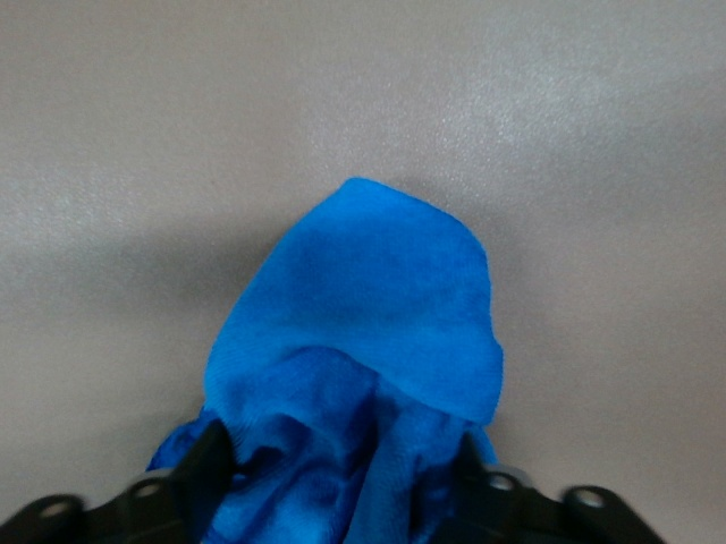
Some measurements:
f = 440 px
What depth does the camera see the point at (355,507) at, in centimetres?
12.1 cm
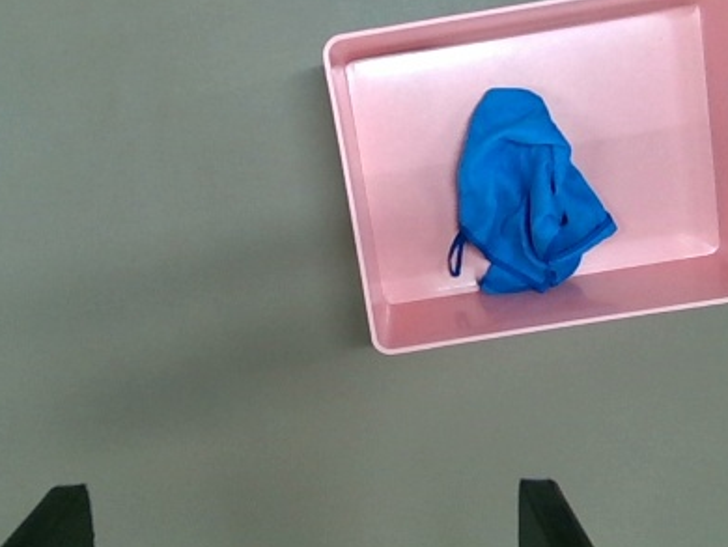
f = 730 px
What depth does the camera see the point at (439,178) at, in centimetres?
62.1 cm
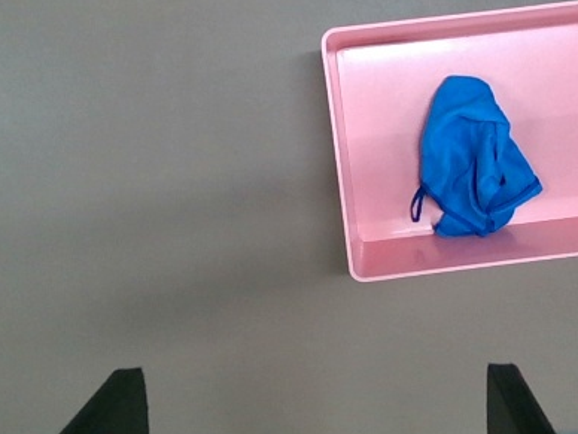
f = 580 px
What depth does the camera see the point at (411,137) at, in centimetres?
61.6 cm
